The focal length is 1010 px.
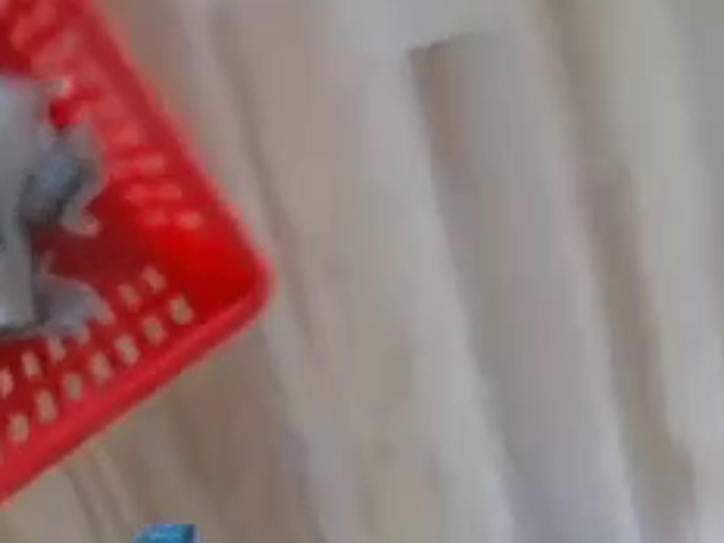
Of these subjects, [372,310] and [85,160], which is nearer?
[85,160]

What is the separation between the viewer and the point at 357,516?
29.5 centimetres

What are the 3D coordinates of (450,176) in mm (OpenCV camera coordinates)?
(25, -26, 286)

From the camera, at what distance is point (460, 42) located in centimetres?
28.1

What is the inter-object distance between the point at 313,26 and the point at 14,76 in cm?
7.5

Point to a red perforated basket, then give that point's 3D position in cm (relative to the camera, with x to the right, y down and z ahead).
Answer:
(88, 347), at (-6.0, 1.7, 22.8)

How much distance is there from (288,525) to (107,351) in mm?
92

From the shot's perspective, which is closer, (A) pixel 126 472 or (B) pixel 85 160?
(B) pixel 85 160

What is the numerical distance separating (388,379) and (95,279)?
0.290ft

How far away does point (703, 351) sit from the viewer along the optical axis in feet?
1.072

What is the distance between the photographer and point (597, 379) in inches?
12.41

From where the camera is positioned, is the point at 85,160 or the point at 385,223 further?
the point at 385,223

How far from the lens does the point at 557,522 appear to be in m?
0.319

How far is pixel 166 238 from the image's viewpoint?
0.237 meters

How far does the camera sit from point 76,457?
264 mm

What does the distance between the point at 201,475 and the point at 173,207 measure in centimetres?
8.8

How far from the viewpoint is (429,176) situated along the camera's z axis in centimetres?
28.4

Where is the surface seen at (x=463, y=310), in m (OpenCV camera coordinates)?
(0.030, 0.012, 0.295)
